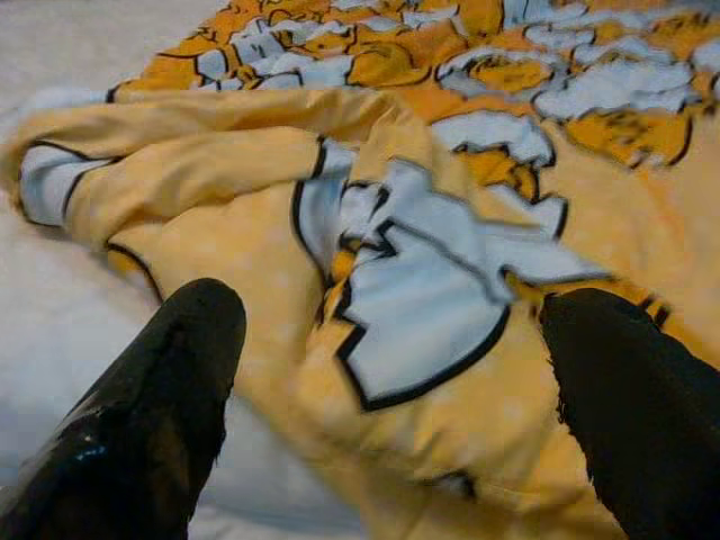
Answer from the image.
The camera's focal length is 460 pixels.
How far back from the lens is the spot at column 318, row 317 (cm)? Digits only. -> 27.1
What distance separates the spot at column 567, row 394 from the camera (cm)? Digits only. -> 9.4
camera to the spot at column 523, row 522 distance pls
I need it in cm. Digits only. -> 21.4
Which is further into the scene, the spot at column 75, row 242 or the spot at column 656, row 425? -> spot at column 75, row 242
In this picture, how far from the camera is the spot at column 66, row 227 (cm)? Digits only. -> 35.8
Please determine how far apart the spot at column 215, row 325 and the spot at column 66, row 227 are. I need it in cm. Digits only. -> 34.1
